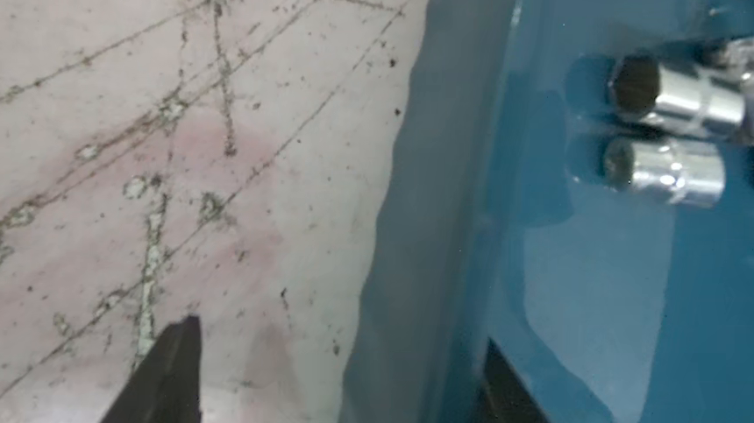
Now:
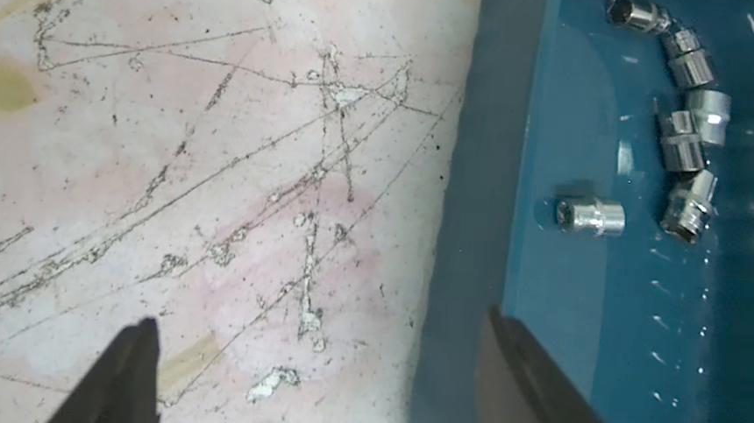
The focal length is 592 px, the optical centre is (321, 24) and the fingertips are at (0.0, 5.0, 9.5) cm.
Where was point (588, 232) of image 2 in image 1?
[657, 196]
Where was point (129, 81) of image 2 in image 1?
out of view
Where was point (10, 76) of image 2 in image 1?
out of view
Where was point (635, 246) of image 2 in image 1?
[730, 211]
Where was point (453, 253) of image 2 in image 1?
[388, 244]
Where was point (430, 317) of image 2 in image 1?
[359, 341]
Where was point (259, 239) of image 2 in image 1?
[60, 221]
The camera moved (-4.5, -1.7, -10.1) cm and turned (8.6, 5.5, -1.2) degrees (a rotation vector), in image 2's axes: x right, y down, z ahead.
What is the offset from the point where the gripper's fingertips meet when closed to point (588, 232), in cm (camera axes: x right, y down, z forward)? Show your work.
In image 1: (657, 196)
Lens distortion: small, but non-square pixels can throw off triangulation
Depth: about 24.8 cm
Right of the camera: about 11.2 cm
Down from the camera: about 8.2 cm
From the fingertips = (right, down, depth) - fingertips = (11.2, 8.2, 24.8) - (0.0, 5.0, 9.5) = (11.2, 3.2, 15.3) cm
Between the fingers? no
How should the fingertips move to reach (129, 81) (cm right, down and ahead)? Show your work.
In image 1: out of view, so can't triangulate
Depth: about 20.7 cm
Right of the camera = (x - centre x) * depth / focal length = (129 - 321) * 20.7 / 592 = -6.7 cm
Down from the camera = (y - centre y) * depth / focal length = (81 - 24) * 20.7 / 592 = 2.0 cm
From the fingertips = (right, down, depth) - fingertips = (-6.7, 2.0, 20.7) - (0.0, 5.0, 9.5) = (-6.7, -3.0, 11.2) cm
Between the fingers? no
